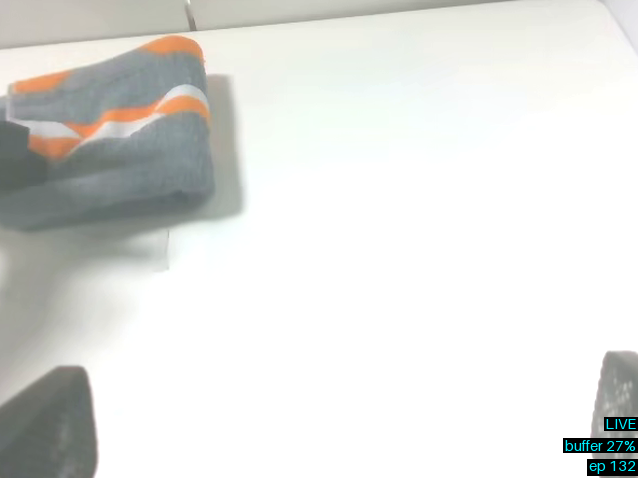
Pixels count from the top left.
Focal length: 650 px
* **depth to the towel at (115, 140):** 500 mm.
